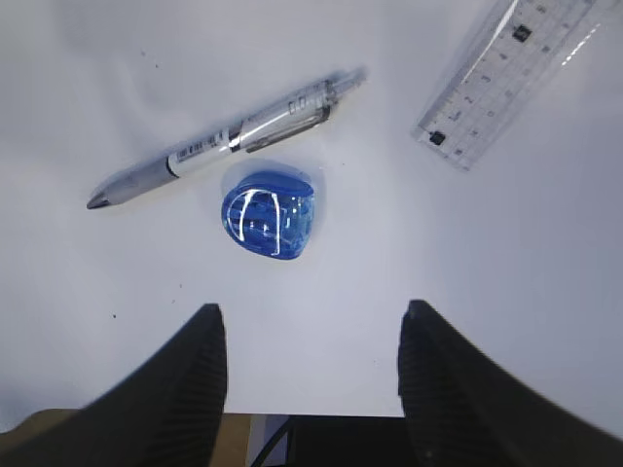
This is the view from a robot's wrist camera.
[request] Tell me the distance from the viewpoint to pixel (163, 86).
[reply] Roughly 0.219 metres.
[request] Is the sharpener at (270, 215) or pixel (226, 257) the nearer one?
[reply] The sharpener at (270, 215).
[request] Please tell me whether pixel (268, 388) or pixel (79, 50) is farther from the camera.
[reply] Pixel (268, 388).
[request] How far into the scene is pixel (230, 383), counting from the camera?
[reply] Roughly 0.281 metres.
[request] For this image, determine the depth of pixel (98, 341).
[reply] Roughly 0.291 metres.
